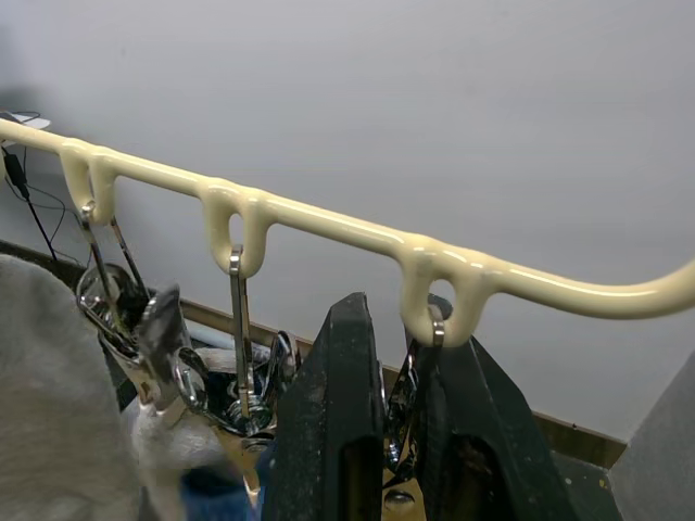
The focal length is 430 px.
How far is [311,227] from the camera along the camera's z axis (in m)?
0.076

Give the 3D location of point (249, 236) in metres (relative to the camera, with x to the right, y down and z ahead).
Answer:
(-0.019, -0.004, 0.081)

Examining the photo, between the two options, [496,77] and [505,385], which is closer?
[505,385]

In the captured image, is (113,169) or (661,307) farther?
(113,169)

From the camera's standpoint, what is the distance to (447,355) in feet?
0.248

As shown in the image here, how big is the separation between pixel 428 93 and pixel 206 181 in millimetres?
720

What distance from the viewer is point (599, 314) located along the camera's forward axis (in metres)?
0.063

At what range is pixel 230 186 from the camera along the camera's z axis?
0.079 metres

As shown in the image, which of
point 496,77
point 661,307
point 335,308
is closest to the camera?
point 661,307

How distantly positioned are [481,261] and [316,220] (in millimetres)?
29

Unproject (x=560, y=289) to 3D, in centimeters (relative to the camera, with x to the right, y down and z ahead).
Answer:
(3.1, 0.5, 6.3)

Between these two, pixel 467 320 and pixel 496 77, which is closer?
pixel 467 320

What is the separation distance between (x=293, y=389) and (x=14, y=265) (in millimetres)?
133

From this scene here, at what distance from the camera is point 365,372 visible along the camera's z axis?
0.228 ft

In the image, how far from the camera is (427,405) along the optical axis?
0.072 meters

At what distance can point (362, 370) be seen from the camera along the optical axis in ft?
0.230

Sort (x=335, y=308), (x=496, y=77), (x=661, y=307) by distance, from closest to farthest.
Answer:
(x=661, y=307) → (x=335, y=308) → (x=496, y=77)

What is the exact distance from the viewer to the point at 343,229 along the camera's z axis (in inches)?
2.91

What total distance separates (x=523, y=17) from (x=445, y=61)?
0.128m

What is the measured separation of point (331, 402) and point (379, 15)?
2.494 feet

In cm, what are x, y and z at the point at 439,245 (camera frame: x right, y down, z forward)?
(1.5, -0.2, 6.9)

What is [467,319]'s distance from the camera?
0.069 metres

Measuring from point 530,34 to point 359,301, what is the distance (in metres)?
0.708
